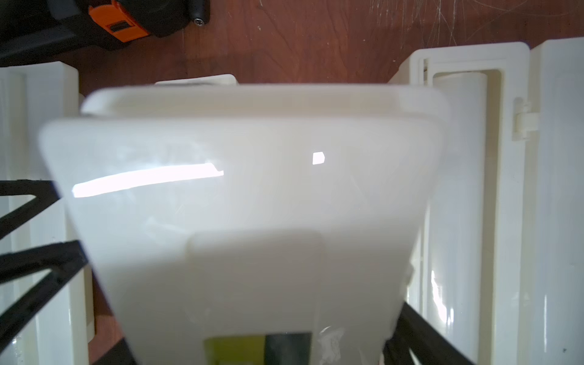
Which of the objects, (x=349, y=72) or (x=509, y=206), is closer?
(x=509, y=206)

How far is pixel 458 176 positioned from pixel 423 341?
0.511 ft

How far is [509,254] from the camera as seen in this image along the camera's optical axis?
0.546 ft

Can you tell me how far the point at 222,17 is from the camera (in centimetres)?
26.4

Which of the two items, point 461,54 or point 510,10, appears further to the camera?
point 510,10

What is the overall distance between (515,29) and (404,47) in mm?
125

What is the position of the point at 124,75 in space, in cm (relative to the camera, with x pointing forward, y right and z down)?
(27.6, -21.9, -13.3)

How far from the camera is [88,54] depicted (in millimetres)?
279

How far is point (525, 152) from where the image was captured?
0.159 meters

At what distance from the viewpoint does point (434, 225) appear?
6.95 inches

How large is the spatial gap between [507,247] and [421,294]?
76 mm

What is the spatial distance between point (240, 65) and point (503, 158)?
0.282 m

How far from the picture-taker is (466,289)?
0.585 feet

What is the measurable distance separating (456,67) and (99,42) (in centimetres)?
37.9

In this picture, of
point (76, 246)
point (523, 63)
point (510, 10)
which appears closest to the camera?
point (76, 246)

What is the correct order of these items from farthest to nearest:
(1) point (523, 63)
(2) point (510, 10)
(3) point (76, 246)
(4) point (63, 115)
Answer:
(2) point (510, 10)
(4) point (63, 115)
(1) point (523, 63)
(3) point (76, 246)

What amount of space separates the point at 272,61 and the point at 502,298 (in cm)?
32.0

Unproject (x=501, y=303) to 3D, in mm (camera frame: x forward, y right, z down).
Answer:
(171, 180, 96)

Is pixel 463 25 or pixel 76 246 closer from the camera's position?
pixel 76 246

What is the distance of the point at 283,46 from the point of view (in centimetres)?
25.9

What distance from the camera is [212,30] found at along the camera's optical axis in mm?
265

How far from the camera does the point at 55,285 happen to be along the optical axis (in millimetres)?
106

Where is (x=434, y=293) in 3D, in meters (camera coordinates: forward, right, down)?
(0.183, 0.132, 0.093)
